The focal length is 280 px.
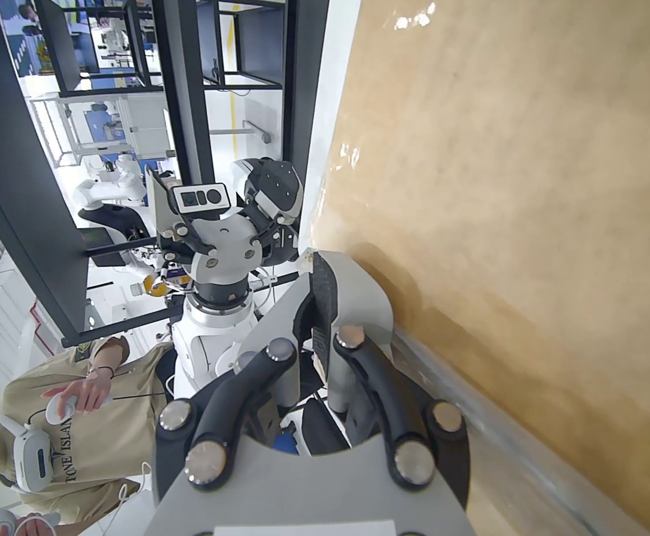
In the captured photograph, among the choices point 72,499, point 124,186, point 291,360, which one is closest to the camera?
point 291,360

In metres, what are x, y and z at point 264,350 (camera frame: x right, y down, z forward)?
(-0.018, 0.024, 0.084)

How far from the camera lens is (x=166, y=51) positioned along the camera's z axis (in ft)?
1.777

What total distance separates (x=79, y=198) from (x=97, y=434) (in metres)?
1.003

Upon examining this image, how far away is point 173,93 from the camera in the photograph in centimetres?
58.8

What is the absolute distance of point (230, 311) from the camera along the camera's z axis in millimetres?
313

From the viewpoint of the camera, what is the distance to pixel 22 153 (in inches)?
18.38

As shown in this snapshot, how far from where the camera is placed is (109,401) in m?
0.700

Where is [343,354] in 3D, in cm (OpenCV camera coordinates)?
(0.5, 2.5, 8.4)

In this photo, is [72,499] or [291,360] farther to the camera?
[72,499]

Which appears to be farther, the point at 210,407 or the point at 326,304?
the point at 326,304

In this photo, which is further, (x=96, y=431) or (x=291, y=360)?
(x=96, y=431)

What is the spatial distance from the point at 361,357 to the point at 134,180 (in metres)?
1.407

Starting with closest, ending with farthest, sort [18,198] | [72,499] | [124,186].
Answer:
1. [18,198]
2. [72,499]
3. [124,186]

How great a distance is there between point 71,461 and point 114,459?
0.106 meters

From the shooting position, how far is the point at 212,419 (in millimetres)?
65

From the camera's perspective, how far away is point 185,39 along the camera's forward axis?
376 millimetres

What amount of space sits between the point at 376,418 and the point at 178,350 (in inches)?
13.69

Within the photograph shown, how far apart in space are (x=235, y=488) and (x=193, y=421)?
0.022 metres

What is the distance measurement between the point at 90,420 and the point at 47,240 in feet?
1.542

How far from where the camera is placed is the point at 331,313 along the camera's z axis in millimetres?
99

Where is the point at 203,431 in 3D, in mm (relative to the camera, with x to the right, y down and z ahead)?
(-27, 36, 62)

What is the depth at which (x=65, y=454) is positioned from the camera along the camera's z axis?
25.71 inches
